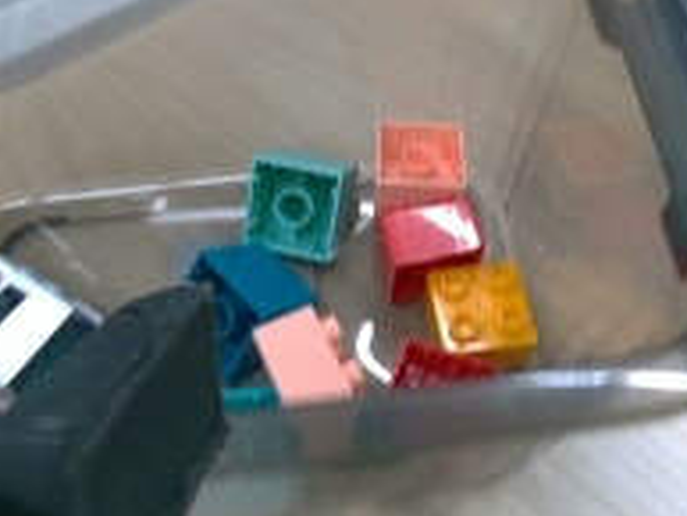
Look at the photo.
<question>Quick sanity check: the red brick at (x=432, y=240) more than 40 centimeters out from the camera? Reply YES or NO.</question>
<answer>NO</answer>
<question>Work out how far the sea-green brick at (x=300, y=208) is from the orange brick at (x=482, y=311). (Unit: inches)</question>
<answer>2.9 inches</answer>
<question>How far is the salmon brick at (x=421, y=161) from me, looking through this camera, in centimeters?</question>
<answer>27.9 centimeters</answer>
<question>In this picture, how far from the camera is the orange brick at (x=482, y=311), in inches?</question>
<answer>9.9 inches</answer>
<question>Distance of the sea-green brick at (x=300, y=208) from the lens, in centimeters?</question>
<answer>27.5 centimeters</answer>
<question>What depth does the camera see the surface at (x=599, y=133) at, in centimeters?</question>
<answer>20.4 centimeters</answer>
